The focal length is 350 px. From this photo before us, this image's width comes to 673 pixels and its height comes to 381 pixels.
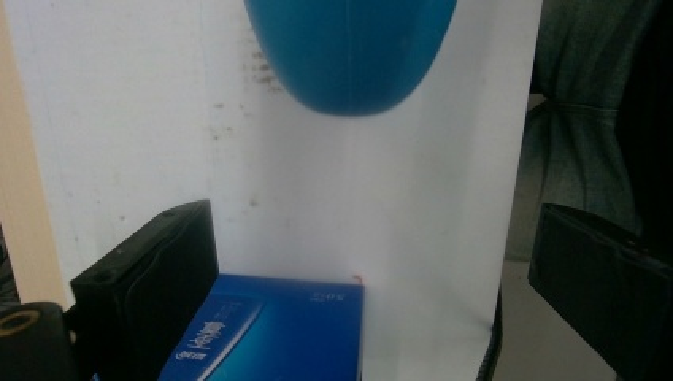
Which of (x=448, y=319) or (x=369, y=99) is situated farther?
(x=448, y=319)

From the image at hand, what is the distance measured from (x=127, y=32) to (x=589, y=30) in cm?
49.1

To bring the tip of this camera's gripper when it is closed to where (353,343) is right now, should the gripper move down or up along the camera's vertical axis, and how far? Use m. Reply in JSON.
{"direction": "down", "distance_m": 0.117}

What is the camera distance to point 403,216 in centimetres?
34.6

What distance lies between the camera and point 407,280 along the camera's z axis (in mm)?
363

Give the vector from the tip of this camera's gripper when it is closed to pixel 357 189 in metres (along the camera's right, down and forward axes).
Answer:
(0.011, -0.009, 0.230)

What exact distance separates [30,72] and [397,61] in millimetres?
435

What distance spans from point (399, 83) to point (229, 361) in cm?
24.8

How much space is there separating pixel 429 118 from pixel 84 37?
34.4 cm

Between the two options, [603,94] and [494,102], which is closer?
[494,102]

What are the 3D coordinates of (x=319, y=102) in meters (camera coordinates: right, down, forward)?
(-0.005, -0.023, 0.091)

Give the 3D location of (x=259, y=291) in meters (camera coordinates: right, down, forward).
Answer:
(-0.079, 0.102, 0.352)

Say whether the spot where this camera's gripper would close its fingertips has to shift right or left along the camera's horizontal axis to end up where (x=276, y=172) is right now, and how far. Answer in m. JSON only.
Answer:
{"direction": "left", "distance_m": 0.070}

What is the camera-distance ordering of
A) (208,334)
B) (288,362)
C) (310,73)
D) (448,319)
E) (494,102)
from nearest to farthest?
(310,73) < (288,362) < (208,334) < (494,102) < (448,319)

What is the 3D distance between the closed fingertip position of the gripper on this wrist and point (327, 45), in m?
0.06

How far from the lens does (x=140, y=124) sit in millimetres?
352

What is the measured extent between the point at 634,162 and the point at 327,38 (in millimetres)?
456

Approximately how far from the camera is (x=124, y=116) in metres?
0.35

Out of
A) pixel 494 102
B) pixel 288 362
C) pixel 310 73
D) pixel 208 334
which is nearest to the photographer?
pixel 310 73

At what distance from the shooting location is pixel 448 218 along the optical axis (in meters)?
0.34

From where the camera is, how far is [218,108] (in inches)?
13.34

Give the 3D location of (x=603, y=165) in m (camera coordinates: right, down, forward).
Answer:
(0.316, -0.030, 0.404)

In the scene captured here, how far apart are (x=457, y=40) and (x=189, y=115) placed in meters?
0.26

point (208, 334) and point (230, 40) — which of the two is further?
point (230, 40)

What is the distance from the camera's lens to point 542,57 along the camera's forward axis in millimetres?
422

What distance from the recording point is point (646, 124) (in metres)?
0.36

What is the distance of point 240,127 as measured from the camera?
1.120 ft
